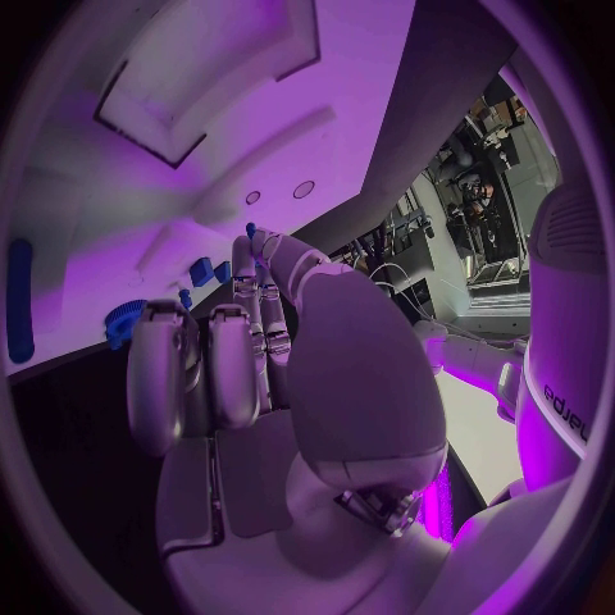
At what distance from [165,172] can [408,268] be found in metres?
1.576

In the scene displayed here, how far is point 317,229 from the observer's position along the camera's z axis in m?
0.301

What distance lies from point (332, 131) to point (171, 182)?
10.7 cm

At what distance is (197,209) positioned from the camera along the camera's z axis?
10.0 centimetres

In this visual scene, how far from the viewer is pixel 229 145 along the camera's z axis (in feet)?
0.241

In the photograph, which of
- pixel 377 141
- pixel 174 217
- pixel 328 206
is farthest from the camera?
pixel 328 206

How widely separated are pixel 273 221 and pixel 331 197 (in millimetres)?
82

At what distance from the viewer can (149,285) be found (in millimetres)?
131

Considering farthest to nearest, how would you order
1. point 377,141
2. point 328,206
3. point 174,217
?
1. point 328,206
2. point 377,141
3. point 174,217

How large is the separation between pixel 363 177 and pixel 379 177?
5.0 cm

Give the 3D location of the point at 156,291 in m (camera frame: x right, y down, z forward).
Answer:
(-0.160, -0.013, 0.149)

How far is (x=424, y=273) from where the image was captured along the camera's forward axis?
124.5 centimetres

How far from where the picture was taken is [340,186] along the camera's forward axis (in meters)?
0.184

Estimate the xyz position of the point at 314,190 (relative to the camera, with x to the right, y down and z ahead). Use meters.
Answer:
(0.012, -0.094, 0.159)

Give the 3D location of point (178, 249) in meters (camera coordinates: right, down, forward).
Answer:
(-0.103, -0.038, 0.119)

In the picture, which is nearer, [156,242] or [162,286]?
[156,242]

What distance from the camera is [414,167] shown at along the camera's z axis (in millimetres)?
218

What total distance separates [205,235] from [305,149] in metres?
0.096

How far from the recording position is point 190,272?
0.495ft

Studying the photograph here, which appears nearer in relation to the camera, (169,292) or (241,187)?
(241,187)

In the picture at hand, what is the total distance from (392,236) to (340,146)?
139.1 centimetres

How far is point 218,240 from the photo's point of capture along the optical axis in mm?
144

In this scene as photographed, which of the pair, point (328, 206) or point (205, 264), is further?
point (328, 206)
